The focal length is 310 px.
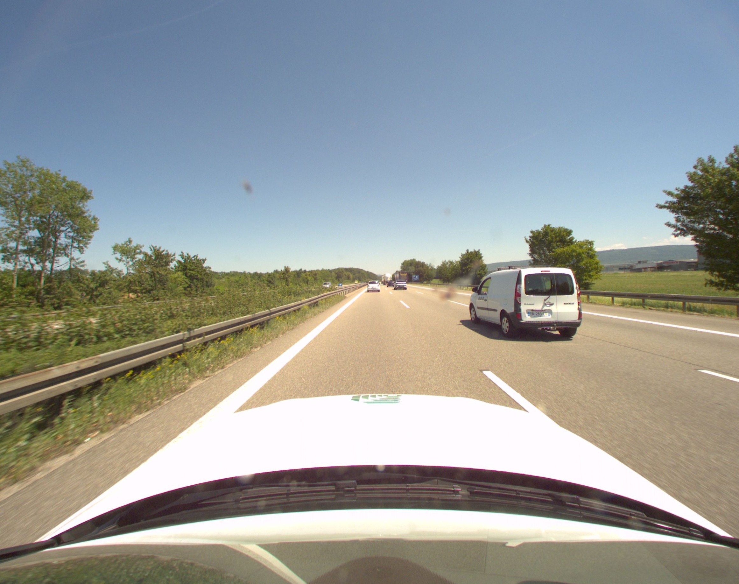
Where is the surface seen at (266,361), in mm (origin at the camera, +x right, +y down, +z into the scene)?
(-1985, 1311, 6088)

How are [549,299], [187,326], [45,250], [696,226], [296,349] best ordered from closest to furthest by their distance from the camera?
1. [187,326]
2. [549,299]
3. [296,349]
4. [696,226]
5. [45,250]

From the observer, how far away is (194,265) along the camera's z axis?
43.9m

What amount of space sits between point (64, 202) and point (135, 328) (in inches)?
1129

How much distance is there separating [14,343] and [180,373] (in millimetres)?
2079

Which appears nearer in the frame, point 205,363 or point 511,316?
point 205,363

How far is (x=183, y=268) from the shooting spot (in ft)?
140

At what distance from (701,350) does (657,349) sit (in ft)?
2.32

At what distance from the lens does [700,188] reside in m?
15.2

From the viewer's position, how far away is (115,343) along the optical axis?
429 cm

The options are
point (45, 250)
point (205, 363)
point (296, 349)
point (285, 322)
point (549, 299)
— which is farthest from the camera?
point (45, 250)

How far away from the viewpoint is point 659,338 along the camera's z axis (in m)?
7.51

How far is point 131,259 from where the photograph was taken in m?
34.4

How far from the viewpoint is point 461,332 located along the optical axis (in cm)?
889

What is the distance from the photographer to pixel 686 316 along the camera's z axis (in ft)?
37.3

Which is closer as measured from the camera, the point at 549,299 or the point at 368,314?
the point at 549,299

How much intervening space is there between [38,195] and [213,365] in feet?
108

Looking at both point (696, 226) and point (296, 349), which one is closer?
point (296, 349)

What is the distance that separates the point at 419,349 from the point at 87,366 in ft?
17.6

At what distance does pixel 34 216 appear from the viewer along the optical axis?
74.8ft

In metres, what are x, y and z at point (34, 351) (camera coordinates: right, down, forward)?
(-4.20, 0.73, 3.96)

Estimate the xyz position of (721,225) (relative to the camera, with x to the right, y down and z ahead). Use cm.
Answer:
(1685, -316, 1446)

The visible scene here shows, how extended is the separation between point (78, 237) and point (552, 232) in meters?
44.8
